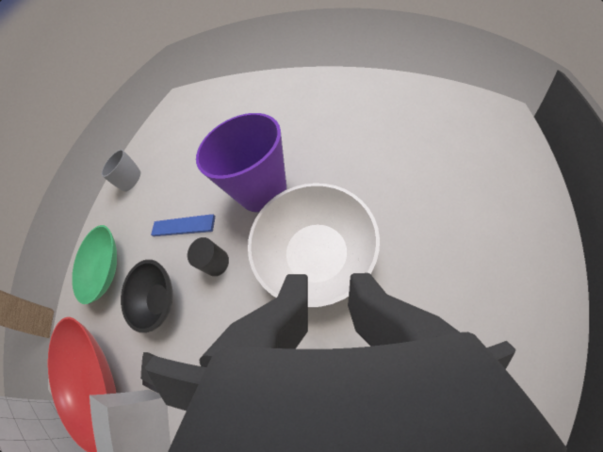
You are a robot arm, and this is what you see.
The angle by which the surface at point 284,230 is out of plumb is 45°.
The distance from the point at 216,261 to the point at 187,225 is 8.2 centimetres.
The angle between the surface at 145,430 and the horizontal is 90°.
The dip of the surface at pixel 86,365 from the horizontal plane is 1°.
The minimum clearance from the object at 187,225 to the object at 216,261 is 2.3 centimetres.
